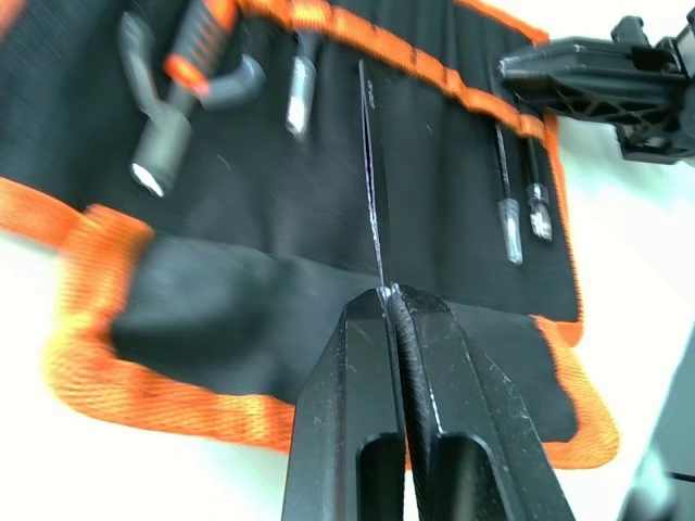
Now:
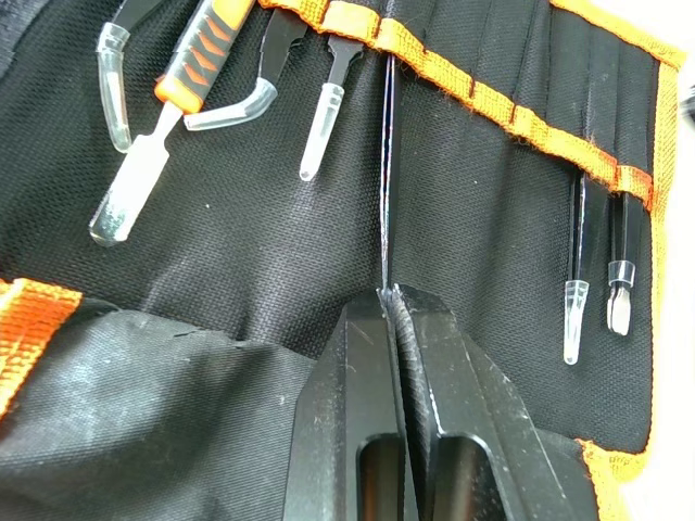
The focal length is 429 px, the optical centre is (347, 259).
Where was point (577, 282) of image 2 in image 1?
[509, 201]
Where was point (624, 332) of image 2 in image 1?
[550, 237]
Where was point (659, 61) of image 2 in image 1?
[531, 39]
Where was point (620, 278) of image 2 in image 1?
[538, 197]
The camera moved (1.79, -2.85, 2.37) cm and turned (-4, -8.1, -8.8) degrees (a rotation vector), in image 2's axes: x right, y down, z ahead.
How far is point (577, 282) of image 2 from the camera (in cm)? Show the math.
Same point in image 1: (509, 201)
Lens distortion: small
With the camera's turn undone = (509, 201) rotated by (4, 8.1, 8.8) degrees = (595, 198)
Parallax in y = 198 - 282 = -84 px
Pixels from centre = 198 - 259 = -61 px
Depth = (focal length * move down - pixels from centre * move ahead) / parallax = (429 * (-2.85) - (-61) * 2.37) / (-84) = (-1222.65 - (-144.57)) / (-84) = -1078.08 / (-84) = 12.8 cm
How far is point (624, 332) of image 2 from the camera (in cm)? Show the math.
Same point in image 1: (550, 237)
Lens distortion: small
With the camera's turn undone = (550, 237) rotated by (4, 8.1, 8.8) degrees = (634, 243)
Parallax in y = 243 - 332 = -89 px
Pixels from centre = 243 - 259 = -16 px
Depth = (focal length * move down - pixels from centre * move ahead) / parallax = (429 * (-2.85) - (-16) * 2.37) / (-89) = (-1222.65 - (-37.92)) / (-89) = -1184.73 / (-89) = 13.3 cm
